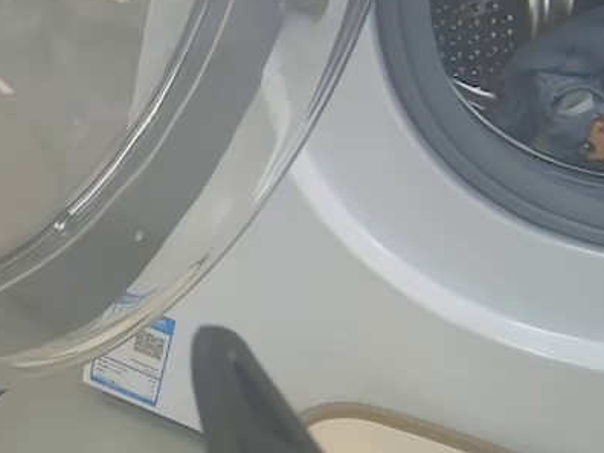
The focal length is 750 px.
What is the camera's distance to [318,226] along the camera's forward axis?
499mm

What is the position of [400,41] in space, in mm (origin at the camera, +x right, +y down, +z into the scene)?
(52, -102, 445)

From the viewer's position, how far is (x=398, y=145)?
1.580ft

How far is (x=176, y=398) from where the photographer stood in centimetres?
61.0

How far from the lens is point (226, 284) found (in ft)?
1.755

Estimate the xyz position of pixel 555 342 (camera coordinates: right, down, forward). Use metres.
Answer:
(0.149, 0.071, 0.520)

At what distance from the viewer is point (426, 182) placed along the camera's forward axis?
0.490 m

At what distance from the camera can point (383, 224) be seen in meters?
0.508

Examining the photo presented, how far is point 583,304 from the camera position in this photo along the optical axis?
51.4 cm

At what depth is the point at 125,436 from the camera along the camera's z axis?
0.612 meters

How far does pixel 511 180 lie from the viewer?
482mm

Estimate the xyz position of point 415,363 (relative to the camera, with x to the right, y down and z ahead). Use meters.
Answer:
(0.071, 0.091, 0.537)
